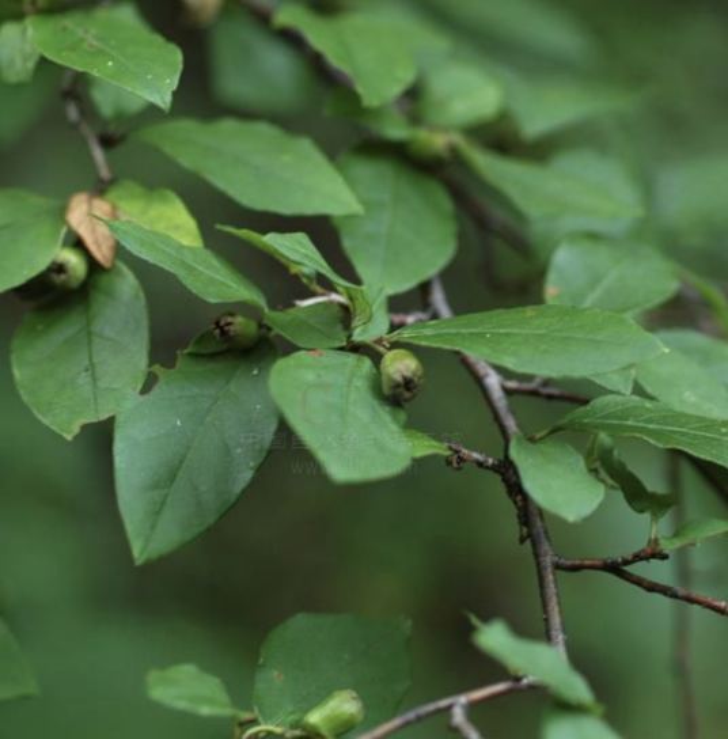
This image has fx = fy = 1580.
closer to viewer the green unripe fruit at (334, 715) vs the curled dry leaf at (93, 226) ... green unripe fruit
sensor-to-thin twig at (514, 481) distance (cm) ... 25.1
the green leaf at (541, 338) depth (from camera) (cm) ... 23.7
Euclidean the green unripe fruit at (334, 715)–the green leaf at (541, 338) (cm) ... 6.4
spatial distance the curled dry leaf at (93, 226) to the thin twig at (514, 481) (cm) ... 8.8
pixel (552, 478) depth (cm) ... 23.2
pixel (355, 416) distance to camera (cm) ... 23.3
